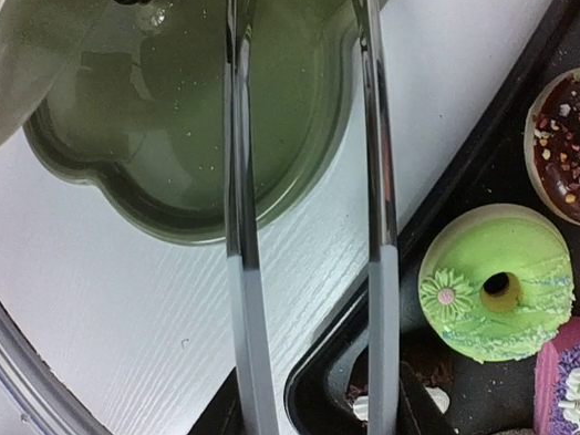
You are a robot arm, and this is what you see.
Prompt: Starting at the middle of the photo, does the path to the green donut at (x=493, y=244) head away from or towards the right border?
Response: towards

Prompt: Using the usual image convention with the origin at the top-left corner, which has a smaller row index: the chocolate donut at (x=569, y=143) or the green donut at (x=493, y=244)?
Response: the chocolate donut

